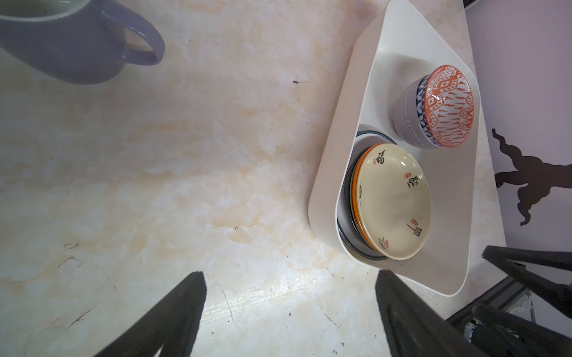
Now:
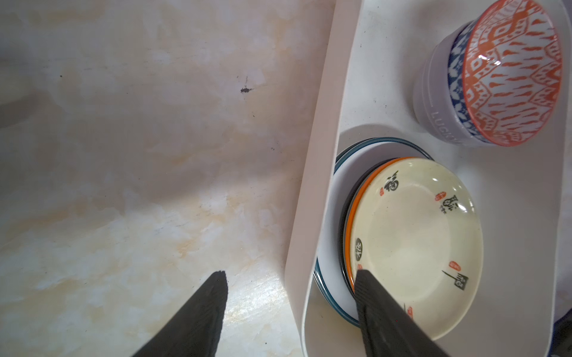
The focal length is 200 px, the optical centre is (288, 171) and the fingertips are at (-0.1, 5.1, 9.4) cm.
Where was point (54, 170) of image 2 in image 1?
[174, 96]
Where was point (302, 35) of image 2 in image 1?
[332, 59]
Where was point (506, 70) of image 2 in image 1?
[446, 108]
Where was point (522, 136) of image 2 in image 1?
[453, 144]
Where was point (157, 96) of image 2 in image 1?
[243, 69]
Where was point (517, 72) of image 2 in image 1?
[452, 110]
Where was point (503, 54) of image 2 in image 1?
[445, 98]
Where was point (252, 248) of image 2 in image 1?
[286, 185]
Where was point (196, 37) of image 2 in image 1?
[271, 42]
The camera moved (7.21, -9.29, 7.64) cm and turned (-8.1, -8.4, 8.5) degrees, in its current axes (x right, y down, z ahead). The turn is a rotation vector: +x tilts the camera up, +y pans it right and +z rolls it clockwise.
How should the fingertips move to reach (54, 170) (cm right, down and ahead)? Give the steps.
Match in image 1: (174, 96)
Lens distortion: small
Corrected for the turn = (174, 96) rotated by (8.1, 8.4, -8.5) degrees = (193, 85)
Disparity in x = 193 - 54 = 139 px
Pixels from centre = 193 - 288 = -95 px
Depth = (focal length * move right - pixels from centre * move ahead) / disparity = (200 * 7.21 - (-95) * 7.64) / 139 = (1442 - (-725.8)) / 139 = 2167.8 / 139 = 15.6 cm
Right of the camera = (x - centre x) * depth / focal length = (54 - 288) * 15.6 / 200 = -18.3 cm
Down from the camera = (y - centre y) * depth / focal length = (170 - 171) * 15.6 / 200 = -0.1 cm
Offset = (right, down, depth) - fingertips = (-18.3, -0.1, 15.6) - (-0.1, 5.1, 9.4) = (-18.2, -5.2, 6.2) cm
Would closing now pinch that exact spot? no
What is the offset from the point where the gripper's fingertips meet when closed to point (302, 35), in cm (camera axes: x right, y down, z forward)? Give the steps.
Match in image 1: (332, 59)
Lens distortion: small
Corrected for the turn = (332, 59) rotated by (8.1, 8.4, -8.5) degrees = (348, 4)
Disparity in x = 348 - 302 = 46 px
Pixels from centre = 348 - 288 = 60 px
Depth = (focal length * move right - pixels from centre * move ahead) / disparity = (200 * 7.21 - 60 * 7.64) / 46 = (1442 - 458.4) / 46 = 983.6 / 46 = 21.4 cm
Right of the camera ~ 1.5 cm
Down from the camera ~ -13.7 cm
Offset = (right, down, depth) - fingertips = (1.5, -13.7, 21.4) - (-0.1, 5.1, 9.4) = (1.6, -18.8, 12.0) cm
Would closing now pinch that exact spot? no
